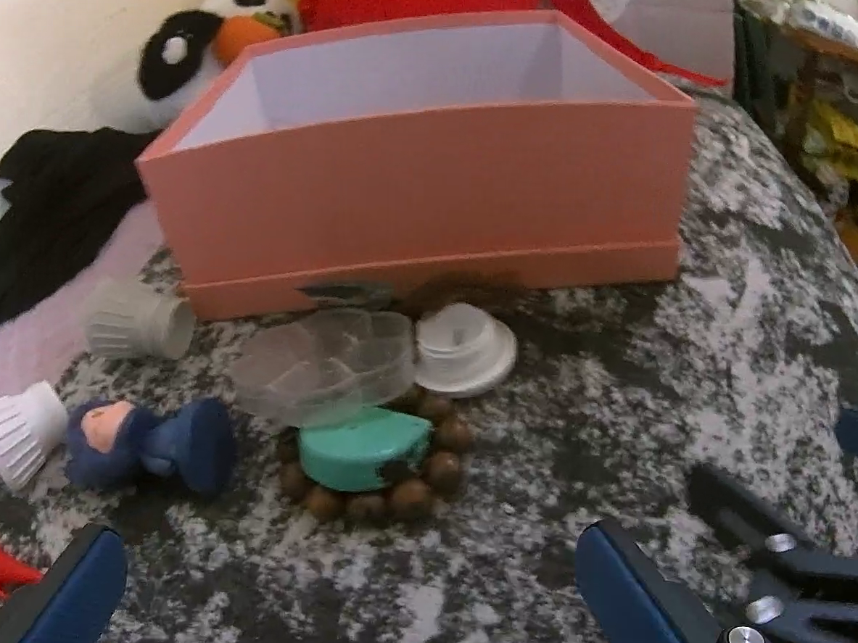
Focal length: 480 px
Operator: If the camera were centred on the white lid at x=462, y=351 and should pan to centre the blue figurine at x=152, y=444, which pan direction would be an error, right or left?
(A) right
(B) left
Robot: (A)
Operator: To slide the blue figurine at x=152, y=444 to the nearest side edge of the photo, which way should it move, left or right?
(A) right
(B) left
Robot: (B)
